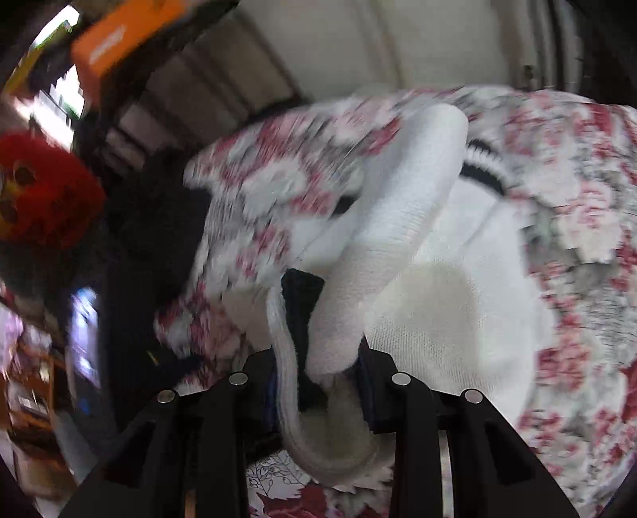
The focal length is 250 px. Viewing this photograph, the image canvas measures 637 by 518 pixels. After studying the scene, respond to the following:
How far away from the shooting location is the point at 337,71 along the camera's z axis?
0.543 m

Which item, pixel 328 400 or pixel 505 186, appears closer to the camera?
pixel 328 400

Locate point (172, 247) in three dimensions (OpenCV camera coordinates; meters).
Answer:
(-0.202, -0.031, 0.293)

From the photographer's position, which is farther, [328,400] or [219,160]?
[219,160]

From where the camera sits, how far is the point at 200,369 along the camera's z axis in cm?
24.1

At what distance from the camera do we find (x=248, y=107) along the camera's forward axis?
687mm

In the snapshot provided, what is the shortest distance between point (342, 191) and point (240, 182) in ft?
0.530

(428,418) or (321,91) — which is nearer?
(428,418)

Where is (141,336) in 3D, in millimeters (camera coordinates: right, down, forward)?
(-238, 89, 258)

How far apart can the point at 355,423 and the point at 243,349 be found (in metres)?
0.174

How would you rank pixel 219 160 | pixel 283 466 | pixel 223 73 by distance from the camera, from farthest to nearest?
pixel 223 73, pixel 219 160, pixel 283 466

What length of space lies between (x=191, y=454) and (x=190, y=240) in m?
0.306

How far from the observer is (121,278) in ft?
0.795

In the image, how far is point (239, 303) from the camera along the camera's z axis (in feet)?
0.817

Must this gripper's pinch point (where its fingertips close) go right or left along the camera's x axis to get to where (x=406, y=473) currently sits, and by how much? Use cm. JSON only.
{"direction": "right", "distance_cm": 2.0}

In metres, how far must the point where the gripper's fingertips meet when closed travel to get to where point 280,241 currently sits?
0.152

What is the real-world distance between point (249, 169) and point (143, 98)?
794 mm

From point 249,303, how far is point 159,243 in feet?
0.562

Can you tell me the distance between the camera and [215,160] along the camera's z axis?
35.2cm

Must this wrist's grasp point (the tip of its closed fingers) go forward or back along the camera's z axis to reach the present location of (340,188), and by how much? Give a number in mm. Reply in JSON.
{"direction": "forward", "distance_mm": 116}

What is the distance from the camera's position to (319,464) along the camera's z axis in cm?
7.4

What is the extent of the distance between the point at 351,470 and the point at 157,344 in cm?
30.7

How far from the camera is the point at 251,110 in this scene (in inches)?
27.55

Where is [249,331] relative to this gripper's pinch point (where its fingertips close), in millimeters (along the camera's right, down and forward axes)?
(-71, 24, 103)

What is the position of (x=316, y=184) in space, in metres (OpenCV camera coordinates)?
(-0.003, -0.096, 0.263)

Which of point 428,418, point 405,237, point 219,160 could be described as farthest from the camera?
point 219,160

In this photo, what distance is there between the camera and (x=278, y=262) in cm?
25.0
